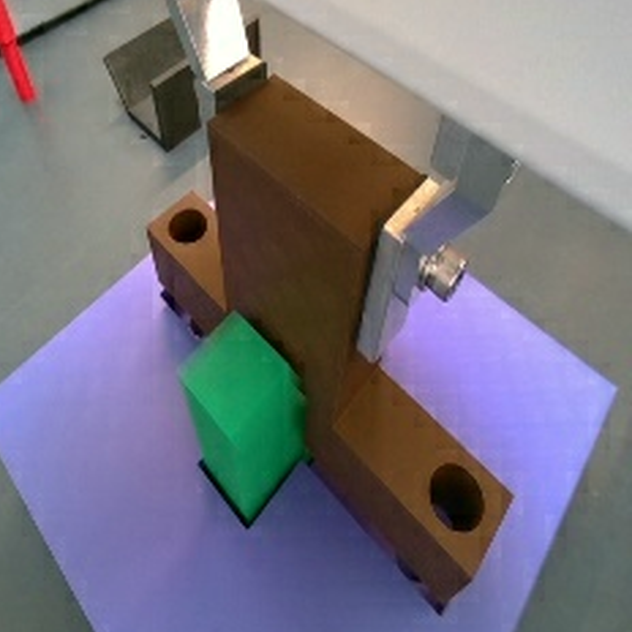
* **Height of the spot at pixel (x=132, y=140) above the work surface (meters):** 0.00
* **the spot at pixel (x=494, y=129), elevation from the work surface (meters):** 0.20
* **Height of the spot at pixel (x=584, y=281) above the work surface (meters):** 0.00
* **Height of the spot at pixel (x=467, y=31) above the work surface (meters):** 0.21
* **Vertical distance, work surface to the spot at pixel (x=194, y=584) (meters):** 0.05
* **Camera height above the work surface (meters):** 0.24
